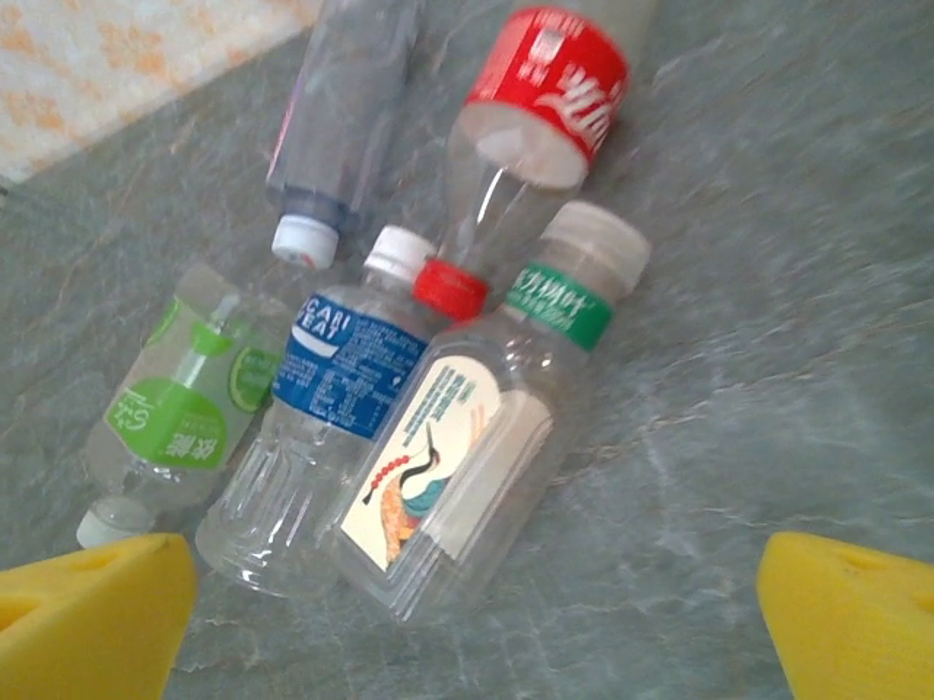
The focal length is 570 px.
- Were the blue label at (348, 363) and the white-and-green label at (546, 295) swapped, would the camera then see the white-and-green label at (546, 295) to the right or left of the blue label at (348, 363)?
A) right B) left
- B) left
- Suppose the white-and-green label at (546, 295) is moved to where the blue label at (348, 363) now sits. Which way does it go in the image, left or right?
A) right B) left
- B) left
